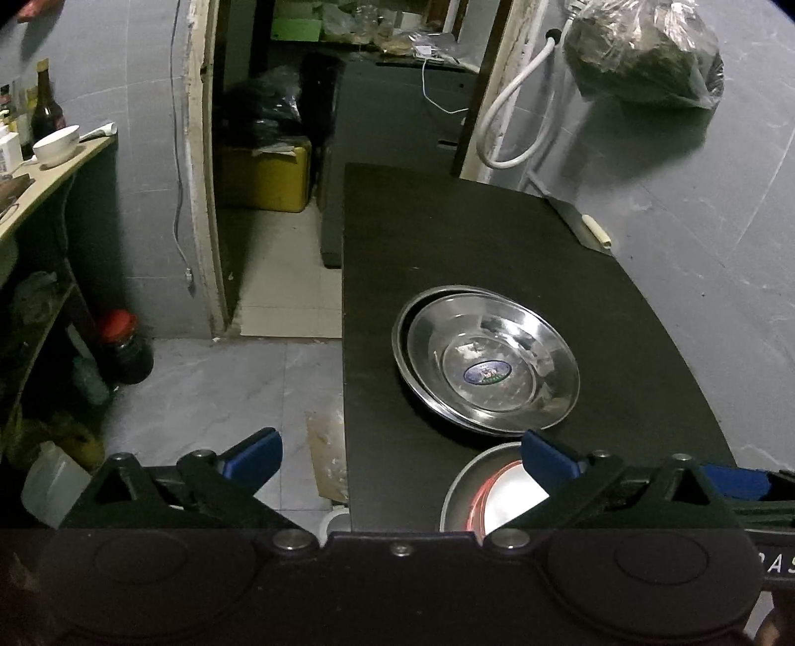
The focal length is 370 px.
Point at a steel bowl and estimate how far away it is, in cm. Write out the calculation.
Position in the image: (492, 364)
Opposite edges: (408, 323), (573, 406)
Apparent size = √((573 - 408)² + (406 - 323)²) = 185 px
Actual size ≈ 15.6 cm
Distance from the camera = focal length · actual size / apparent size = 370 · 15.6 / 185 = 31.2 cm
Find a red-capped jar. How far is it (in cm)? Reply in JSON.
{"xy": [130, 357], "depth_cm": 92.9}
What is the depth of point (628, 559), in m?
0.045
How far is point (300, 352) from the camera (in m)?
1.219
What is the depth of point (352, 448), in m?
0.258
